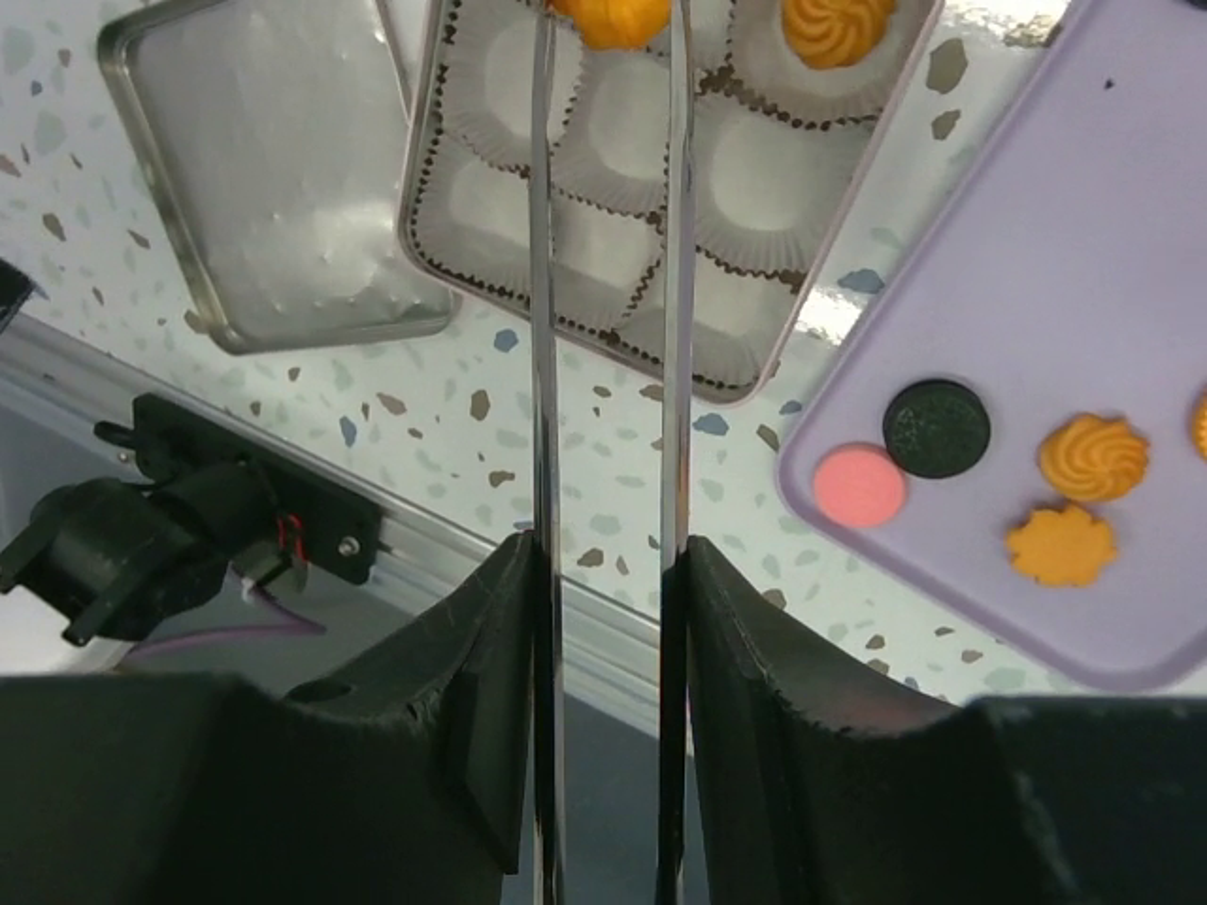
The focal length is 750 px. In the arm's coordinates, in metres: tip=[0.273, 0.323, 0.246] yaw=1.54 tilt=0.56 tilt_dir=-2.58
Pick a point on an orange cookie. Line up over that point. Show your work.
Orange cookie: at (1062, 547)
Where the gripper would land: (774, 322)
Offset right in the picture: about 0.138 m
Offset up in the picture: about -0.097 m
Picture right, in the arm's axes = (cos(yaw), sin(yaw)) = (cos(1.54), sin(1.54)) = (0.031, 1.000)
Picture up, in the arm's axes = (-sin(yaw), cos(yaw)) = (-1.000, 0.031)
Move = offset right * picture right + offset up * picture up = 0.138 * (0.031, 1.000) + (-0.097) * (-1.000, 0.031) = (0.101, 0.135) m
New position = tip + move = (0.273, 0.323) + (0.101, 0.135) = (0.374, 0.458) m
Distance to move = sqrt(0.101^2 + 0.135^2) = 0.169 m
Lined up already (within 0.02 m)? 0.169 >= 0.02, so no
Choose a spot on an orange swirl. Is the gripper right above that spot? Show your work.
Orange swirl: at (1091, 460)
Where the gripper would land: (774, 322)
Offset right in the picture: about 0.140 m
Offset up in the picture: about -0.053 m
Picture right, in the arm's axes = (cos(yaw), sin(yaw)) = (cos(1.54), sin(1.54)) = (0.031, 1.000)
Picture up, in the arm's axes = (-sin(yaw), cos(yaw)) = (-1.000, 0.031)
Move = offset right * picture right + offset up * picture up = 0.140 * (0.031, 1.000) + (-0.053) * (-1.000, 0.031) = (0.057, 0.138) m
New position = tip + move = (0.273, 0.323) + (0.057, 0.138) = (0.330, 0.461) m
Distance to move = sqrt(0.057^2 + 0.138^2) = 0.149 m
Lined up (within 0.02 m)? 0.149 >= 0.02, so no
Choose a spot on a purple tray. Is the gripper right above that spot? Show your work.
Purple tray: at (1049, 293)
Where the gripper would land: (774, 322)
Offset right in the picture: about 0.110 m
Offset up in the picture: about 0.016 m
Picture right, in the arm's axes = (cos(yaw), sin(yaw)) = (cos(1.54), sin(1.54)) = (0.031, 1.000)
Picture up, in the arm's axes = (-sin(yaw), cos(yaw)) = (-1.000, 0.031)
Move = offset right * picture right + offset up * picture up = 0.110 * (0.031, 1.000) + 0.016 * (-1.000, 0.031) = (-0.013, 0.110) m
New position = tip + move = (0.273, 0.323) + (-0.013, 0.110) = (0.260, 0.433) m
Distance to move = sqrt((-0.013)^2 + 0.110^2) = 0.111 m
Lined up (within 0.02 m)? 0.111 >= 0.02, so no
